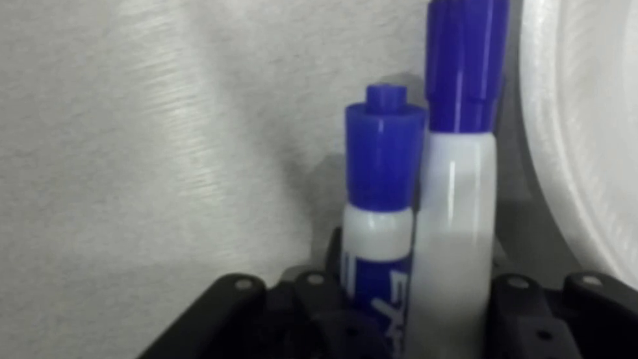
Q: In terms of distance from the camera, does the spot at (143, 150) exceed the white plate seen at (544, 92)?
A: yes
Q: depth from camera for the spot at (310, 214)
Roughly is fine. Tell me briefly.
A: Approximately 0.17 m.
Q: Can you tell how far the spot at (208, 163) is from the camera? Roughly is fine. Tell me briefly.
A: Somewhere near 0.17 m.
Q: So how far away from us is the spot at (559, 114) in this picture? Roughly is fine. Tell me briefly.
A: Depth: 0.13 m.
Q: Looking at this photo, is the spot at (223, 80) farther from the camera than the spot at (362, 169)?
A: yes
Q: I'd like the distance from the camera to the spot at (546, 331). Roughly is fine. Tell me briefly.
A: Roughly 0.10 m from the viewpoint.
